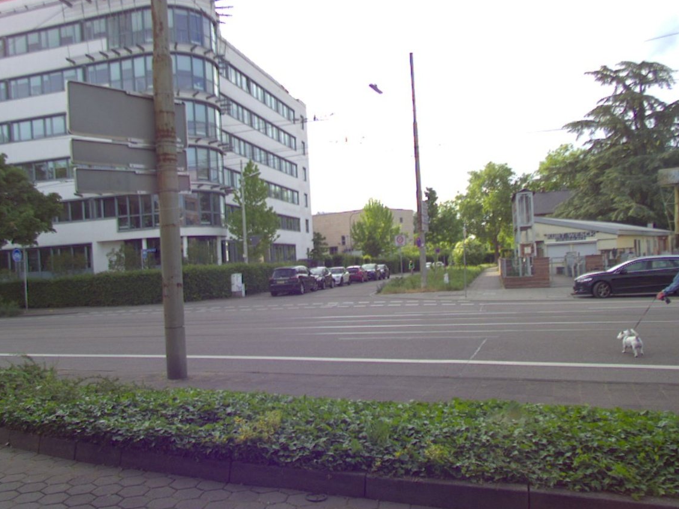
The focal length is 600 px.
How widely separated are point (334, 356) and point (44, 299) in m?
27.2

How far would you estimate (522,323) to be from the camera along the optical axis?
15314mm

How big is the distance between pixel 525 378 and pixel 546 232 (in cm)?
3807

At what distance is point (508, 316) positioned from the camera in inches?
676

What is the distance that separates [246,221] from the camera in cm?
4076

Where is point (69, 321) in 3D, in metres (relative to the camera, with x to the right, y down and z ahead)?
(-11.55, 2.77, 24.80)

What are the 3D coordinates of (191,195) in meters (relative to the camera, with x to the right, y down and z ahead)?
(-2.48, -0.96, 9.89)

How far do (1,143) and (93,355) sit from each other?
37.6 m

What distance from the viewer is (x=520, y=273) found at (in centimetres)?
2988

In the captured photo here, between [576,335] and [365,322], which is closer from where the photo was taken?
[576,335]

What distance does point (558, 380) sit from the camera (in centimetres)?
876

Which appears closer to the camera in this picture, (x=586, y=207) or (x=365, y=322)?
(x=365, y=322)

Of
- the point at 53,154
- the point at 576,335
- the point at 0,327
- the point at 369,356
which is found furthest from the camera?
the point at 53,154

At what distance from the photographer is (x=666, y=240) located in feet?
182

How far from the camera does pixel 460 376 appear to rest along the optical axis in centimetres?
934

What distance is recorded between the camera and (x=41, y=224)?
32400 mm

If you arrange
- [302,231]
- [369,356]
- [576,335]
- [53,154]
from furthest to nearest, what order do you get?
[302,231]
[53,154]
[576,335]
[369,356]

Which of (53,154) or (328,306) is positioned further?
(53,154)

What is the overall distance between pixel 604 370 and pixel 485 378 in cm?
195

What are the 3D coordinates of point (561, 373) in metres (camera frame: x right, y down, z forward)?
(3.29, 1.73, 9.18)

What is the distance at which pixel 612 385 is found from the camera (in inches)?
306

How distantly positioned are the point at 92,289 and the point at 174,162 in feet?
83.7

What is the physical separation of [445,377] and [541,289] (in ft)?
69.0
